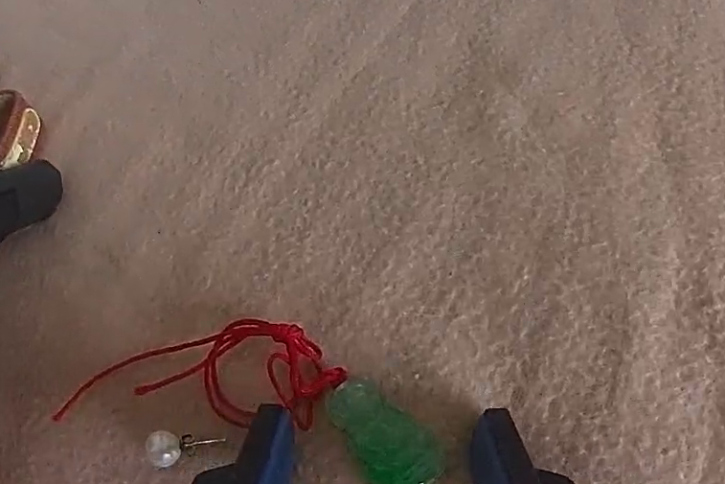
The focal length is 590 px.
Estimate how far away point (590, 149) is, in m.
0.150
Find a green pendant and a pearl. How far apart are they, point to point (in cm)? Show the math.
Green pendant: at (398, 454), depth ≈ 11.9 cm
Pearl: at (165, 446), depth ≈ 12.2 cm
Gap across the image ≈ 5.2 cm
Depth gap = 12.2 - 11.9 = 0.3 cm
Straight-line distance = √(gap across the image² + depth gap²) = √(5.2² + 0.3²) = 5.2 cm
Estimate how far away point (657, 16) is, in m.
0.173
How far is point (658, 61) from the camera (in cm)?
16.3
